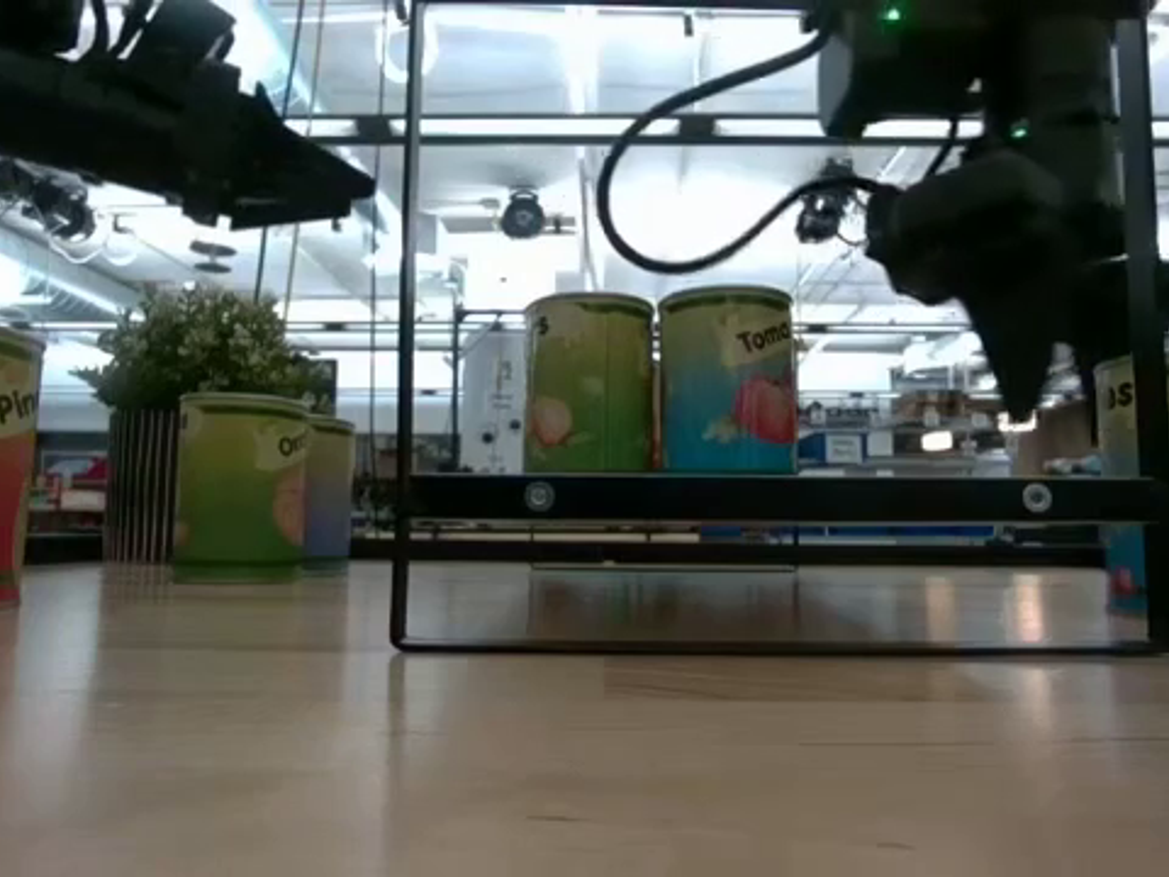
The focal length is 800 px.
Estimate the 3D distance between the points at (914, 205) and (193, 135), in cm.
32.5
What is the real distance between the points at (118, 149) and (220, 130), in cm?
8.3
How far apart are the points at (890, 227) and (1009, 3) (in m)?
0.140
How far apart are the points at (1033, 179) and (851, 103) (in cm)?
11.3
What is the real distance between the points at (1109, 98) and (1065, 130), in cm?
2.8
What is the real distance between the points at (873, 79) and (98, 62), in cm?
38.6
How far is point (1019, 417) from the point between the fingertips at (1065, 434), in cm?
4.3
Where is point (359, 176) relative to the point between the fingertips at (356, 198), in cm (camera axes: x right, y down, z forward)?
1.5, 0.1, -4.4
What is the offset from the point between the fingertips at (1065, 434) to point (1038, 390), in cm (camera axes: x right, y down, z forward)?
-3.0, -1.7, -3.3
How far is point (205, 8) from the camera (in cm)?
42.7
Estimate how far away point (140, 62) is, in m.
0.418
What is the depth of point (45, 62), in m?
0.401
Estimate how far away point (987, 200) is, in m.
0.296
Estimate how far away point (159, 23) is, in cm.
41.8
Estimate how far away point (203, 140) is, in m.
0.374
